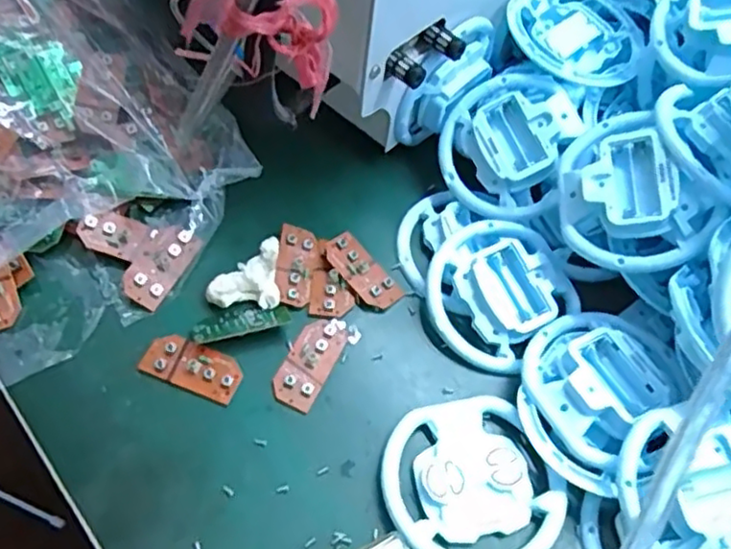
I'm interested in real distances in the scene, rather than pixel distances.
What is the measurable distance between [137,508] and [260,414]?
8.4cm

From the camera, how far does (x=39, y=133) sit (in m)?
0.452

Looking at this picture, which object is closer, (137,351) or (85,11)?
(137,351)

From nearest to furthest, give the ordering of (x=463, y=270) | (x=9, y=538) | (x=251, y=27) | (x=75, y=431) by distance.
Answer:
(x=251, y=27) < (x=75, y=431) < (x=463, y=270) < (x=9, y=538)

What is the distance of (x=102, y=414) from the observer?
0.394 meters

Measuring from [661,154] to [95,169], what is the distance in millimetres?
362

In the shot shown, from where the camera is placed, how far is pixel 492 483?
382 millimetres

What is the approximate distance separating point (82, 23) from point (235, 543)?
366 millimetres

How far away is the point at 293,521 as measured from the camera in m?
0.375

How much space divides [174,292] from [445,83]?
0.777ft

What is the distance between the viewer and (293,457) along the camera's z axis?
1.290 feet

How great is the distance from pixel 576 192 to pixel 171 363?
10.77 inches

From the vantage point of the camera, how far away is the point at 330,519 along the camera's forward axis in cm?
37.6

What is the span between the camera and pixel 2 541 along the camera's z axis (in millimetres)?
637

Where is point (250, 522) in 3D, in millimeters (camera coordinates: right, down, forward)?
(-64, 138, 373)

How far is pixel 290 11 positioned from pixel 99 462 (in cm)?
26.7

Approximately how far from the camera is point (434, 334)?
1.467ft

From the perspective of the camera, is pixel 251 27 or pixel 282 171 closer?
pixel 251 27

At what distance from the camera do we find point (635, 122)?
0.428 m

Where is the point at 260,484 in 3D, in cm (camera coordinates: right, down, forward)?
(-6.0, 12.0, 38.4)

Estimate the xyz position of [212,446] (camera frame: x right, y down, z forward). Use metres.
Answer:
(-0.089, 0.100, 0.392)

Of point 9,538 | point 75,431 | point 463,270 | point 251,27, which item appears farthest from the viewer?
point 9,538
